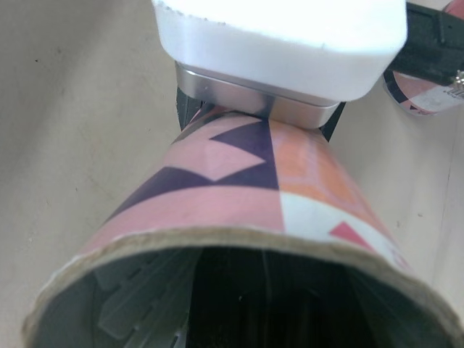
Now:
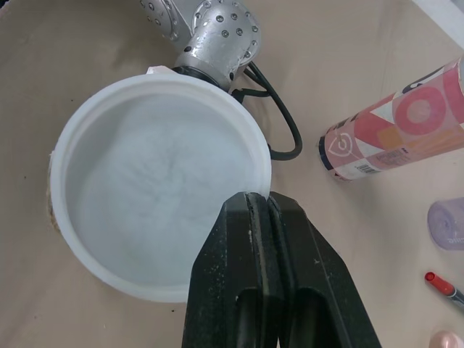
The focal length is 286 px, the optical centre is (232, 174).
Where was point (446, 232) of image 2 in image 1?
out of view
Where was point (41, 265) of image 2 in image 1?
[32, 279]
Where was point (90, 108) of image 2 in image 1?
moved
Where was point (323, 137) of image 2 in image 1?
hidden
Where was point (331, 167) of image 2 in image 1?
[405, 99]
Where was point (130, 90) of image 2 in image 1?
moved
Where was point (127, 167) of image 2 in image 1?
out of view
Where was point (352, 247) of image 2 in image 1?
[442, 206]
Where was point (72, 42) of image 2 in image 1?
out of view
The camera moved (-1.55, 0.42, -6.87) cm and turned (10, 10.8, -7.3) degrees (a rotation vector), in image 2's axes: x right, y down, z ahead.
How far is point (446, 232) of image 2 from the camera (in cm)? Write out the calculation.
Match in image 1: out of view, so can't triangulate
Estimated depth ≈ 34.8 cm
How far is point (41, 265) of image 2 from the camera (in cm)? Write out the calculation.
Match in image 1: (32, 279)
Lens distortion: small
Without the rotation = (32, 279) rotated by (-10, -10.8, 7.3) degrees = (-106, 328)
Parallax in x = -106 - 41 = -147 px
Pixels from centre = -106 - 232 = -338 px
Depth = (focal length · move right - pixels from centre · move ahead) / parallax = (286 · (-1.55) - (-338) · (-6.87)) / (-147) = (-443.3 - 2322.06) / (-147) = -2765.36 / (-147) = 18.8 cm
